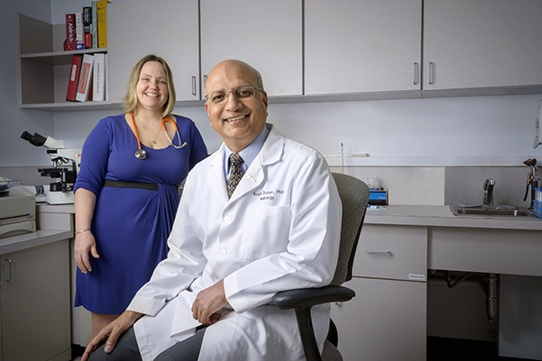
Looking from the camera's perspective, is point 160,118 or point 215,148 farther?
point 215,148

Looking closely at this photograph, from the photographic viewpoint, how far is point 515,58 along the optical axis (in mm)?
2270

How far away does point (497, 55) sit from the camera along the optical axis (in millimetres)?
2287

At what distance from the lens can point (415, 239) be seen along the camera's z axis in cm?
218

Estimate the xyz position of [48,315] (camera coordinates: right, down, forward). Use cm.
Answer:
(-115, 70, 243)

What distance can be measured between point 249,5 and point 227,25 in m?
0.16

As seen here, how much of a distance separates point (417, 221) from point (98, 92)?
2050mm

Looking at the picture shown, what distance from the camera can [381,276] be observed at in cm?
223

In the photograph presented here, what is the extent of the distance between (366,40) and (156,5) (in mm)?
1240

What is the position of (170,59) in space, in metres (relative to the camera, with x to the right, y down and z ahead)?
(-0.58, -0.71, 2.76)

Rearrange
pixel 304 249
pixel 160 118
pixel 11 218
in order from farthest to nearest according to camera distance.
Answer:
pixel 11 218, pixel 160 118, pixel 304 249

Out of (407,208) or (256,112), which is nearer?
(256,112)

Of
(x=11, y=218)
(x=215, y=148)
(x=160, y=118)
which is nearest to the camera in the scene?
(x=160, y=118)

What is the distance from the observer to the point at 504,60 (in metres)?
2.28

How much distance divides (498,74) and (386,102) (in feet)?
2.08

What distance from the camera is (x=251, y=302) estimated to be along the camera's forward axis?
3.85ft

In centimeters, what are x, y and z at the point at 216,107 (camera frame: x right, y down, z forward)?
(-16, -21, 136)

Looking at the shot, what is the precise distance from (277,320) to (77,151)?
1862 mm

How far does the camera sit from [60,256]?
2525 mm

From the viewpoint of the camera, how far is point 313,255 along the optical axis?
1172mm

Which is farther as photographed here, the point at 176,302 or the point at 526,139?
the point at 526,139

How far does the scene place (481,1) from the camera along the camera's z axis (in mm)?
2291

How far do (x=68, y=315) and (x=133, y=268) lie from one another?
0.92 metres
